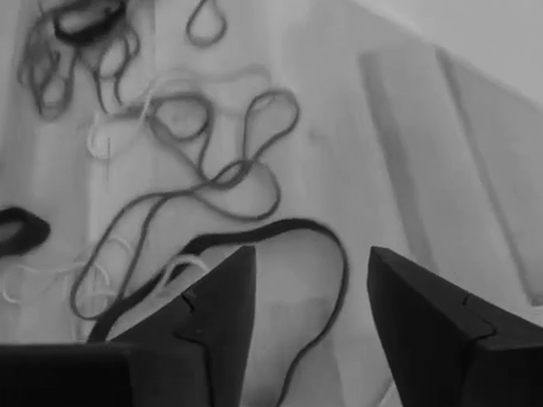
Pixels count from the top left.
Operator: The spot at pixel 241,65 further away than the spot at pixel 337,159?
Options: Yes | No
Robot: Yes
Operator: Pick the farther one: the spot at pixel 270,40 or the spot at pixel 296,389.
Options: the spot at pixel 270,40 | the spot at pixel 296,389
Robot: the spot at pixel 270,40
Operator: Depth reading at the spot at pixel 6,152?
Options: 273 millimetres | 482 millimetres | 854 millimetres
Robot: 273 millimetres
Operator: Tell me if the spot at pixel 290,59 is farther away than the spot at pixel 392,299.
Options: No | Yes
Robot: Yes
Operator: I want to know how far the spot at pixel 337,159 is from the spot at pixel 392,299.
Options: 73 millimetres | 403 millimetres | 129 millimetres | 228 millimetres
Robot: 129 millimetres
